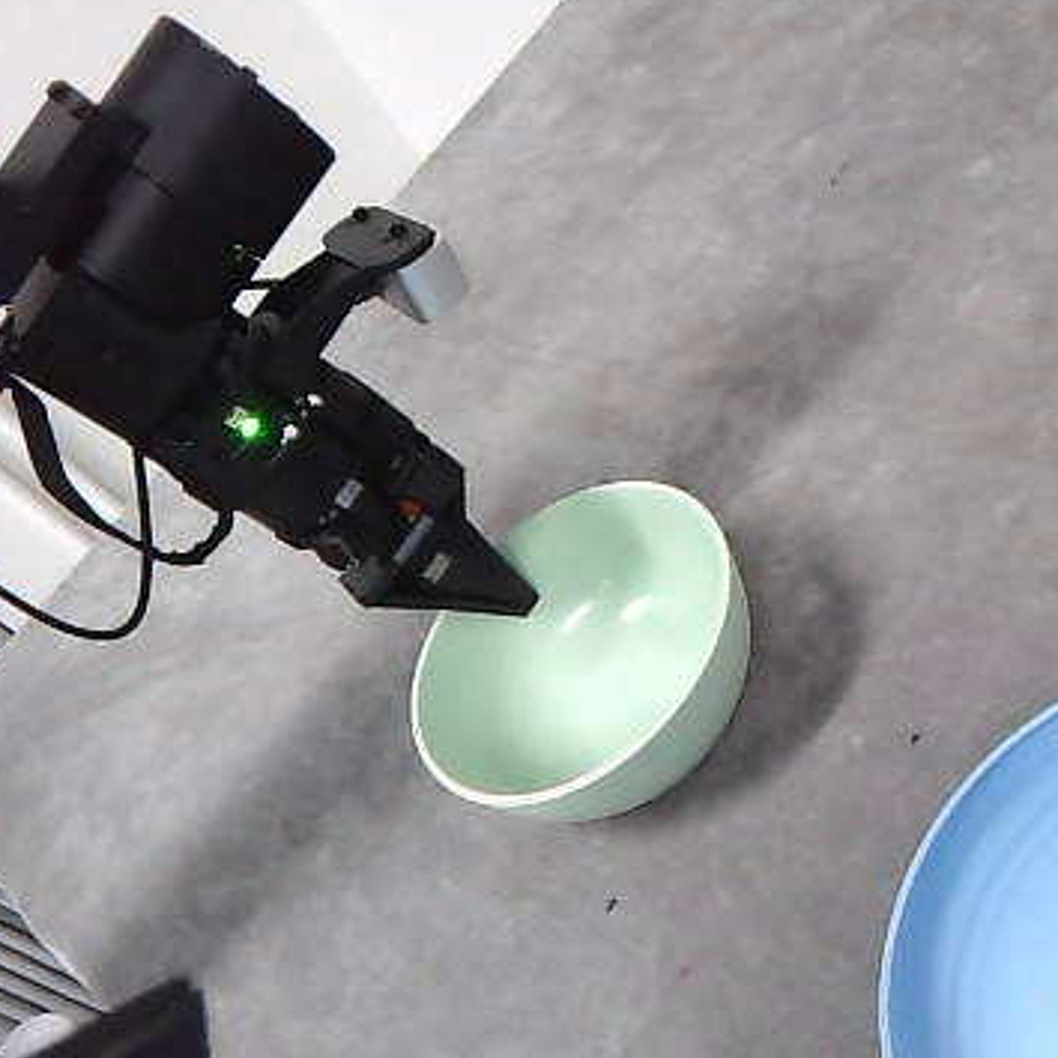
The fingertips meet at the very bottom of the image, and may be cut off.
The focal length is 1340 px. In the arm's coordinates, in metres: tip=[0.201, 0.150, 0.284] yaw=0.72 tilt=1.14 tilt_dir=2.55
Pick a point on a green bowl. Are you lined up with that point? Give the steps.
Green bowl: pixel (590, 656)
Where the gripper would land if lowered straight down: below the image
Offset right in the image ≈ -0.173 m
Offset up in the image ≈ 0.295 m
Image right, in the arm's axes = (cos(yaw), sin(yaw)) = (cos(0.72), sin(0.72)) = (0.752, 0.659)
Image up, in the arm's axes = (-sin(yaw), cos(yaw)) = (-0.659, 0.752)
Move = offset right * image right + offset up * image up = -0.173 * (0.752, 0.659) + 0.295 * (-0.659, 0.752) = (-0.325, 0.108) m
Target = tip + move = (0.201, 0.150) + (-0.325, 0.108) = (-0.124, 0.258) m
Distance to move = sqrt((-0.325)^2 + 0.108^2) = 0.342 m
Lined up (within 0.02 m)? 0.342 >= 0.02, so no
